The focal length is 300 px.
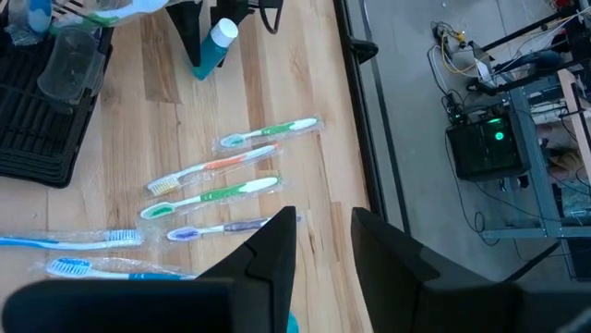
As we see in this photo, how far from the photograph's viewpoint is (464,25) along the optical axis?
3.519 metres

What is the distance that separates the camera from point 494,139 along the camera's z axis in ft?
8.258

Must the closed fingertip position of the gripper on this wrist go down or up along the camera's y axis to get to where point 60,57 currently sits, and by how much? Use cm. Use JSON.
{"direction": "up", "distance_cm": 10.0}

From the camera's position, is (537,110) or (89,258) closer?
(89,258)

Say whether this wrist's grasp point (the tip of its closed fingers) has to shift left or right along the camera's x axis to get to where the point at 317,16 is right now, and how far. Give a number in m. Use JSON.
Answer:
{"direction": "right", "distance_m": 0.030}

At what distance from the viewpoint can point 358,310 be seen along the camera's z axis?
0.469 metres

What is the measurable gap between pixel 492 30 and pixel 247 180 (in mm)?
4941

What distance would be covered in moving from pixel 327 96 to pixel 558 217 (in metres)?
2.802

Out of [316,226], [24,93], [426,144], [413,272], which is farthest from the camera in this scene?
[426,144]

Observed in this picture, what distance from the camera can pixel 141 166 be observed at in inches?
12.59

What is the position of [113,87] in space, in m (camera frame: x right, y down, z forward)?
(-0.194, -0.086, 0.318)

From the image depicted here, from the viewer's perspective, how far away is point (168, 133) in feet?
1.131

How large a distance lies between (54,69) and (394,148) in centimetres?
220.4

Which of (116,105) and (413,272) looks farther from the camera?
(116,105)

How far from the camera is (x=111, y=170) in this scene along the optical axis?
0.301 metres

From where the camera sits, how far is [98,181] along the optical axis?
0.961 feet

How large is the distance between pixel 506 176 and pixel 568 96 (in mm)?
732

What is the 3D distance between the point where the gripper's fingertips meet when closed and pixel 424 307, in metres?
0.055

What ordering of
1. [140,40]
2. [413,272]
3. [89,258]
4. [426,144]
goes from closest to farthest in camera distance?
[413,272] → [89,258] → [140,40] → [426,144]

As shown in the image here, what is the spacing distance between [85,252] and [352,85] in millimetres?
477

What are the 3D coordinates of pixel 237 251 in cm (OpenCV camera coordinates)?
(-1.4, 2.0, 7.1)

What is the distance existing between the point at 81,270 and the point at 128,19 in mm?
214

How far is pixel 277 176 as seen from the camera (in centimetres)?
42.5

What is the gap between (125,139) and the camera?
1.033ft

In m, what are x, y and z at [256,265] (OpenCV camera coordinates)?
(-0.008, 0.021, 0.064)

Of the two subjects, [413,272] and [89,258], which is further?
[89,258]

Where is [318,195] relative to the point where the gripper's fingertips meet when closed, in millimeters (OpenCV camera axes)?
(25, 24, 357)
